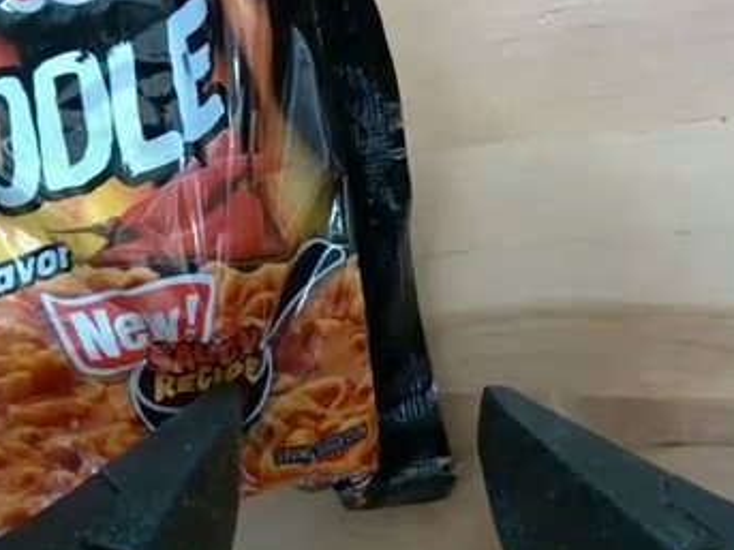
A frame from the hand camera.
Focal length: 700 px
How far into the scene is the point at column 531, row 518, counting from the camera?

About 8.7 centimeters.

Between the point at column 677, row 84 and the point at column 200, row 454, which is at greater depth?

The point at column 677, row 84 is further.

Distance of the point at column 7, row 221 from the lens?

The depth is 9.0 centimeters.

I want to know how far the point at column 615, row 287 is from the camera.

I'd estimate 11.4 centimeters.

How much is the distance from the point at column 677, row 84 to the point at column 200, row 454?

Just about 9.3 centimeters.

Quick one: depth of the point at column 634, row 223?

11.4 centimeters, roughly.

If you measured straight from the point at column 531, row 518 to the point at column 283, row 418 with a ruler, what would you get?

I'd say 3.7 centimeters.

